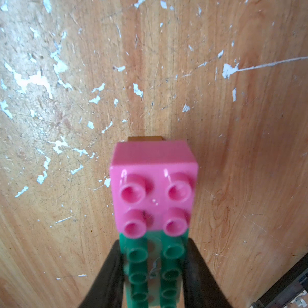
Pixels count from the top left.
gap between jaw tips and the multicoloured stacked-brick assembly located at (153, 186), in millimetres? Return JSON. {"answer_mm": 50}
